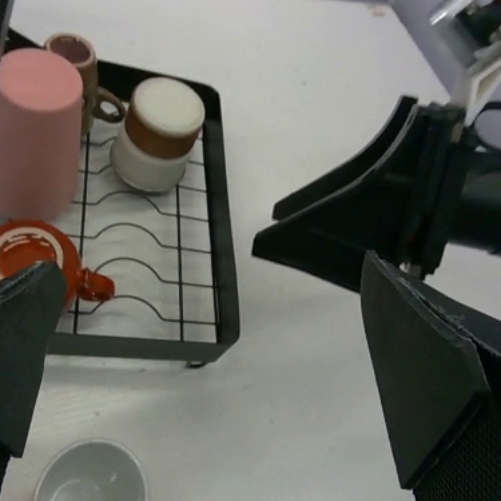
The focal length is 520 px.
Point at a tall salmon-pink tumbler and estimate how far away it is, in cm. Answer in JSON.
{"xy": [26, 174], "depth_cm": 39.9}
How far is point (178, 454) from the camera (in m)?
0.419
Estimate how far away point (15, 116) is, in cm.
35.7
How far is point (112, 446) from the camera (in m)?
0.325
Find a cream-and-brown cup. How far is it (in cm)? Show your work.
Location: (152, 144)
Edges: (137, 187), (179, 82)
Size in pixels = √((179 - 137)² + (187 - 82)²) = 113 px
Physical size ≈ 10.7 cm
Depth = focal length · physical size / size in pixels = 520 · 10.7 / 113 = 49.2 cm
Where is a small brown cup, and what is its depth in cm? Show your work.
Location: (67, 44)
Edges: (66, 33), (103, 119)
Size in pixels = √((103 - 66)² + (119 - 33)²) = 94 px
Physical size ≈ 8.9 cm
Depth = focal length · physical size / size in pixels = 520 · 8.9 / 94 = 49.2 cm
